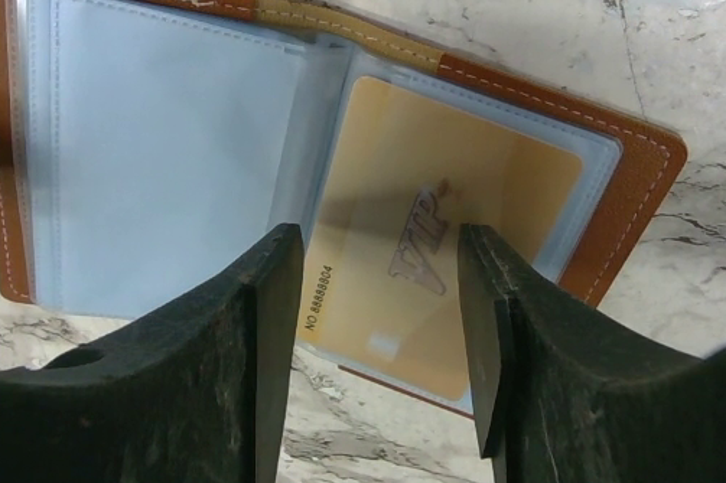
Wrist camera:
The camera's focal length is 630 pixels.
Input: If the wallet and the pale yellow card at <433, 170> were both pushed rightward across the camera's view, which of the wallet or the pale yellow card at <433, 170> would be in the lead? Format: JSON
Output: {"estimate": "the pale yellow card"}
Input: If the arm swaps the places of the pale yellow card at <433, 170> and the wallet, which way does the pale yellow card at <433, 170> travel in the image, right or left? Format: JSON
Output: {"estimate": "left"}
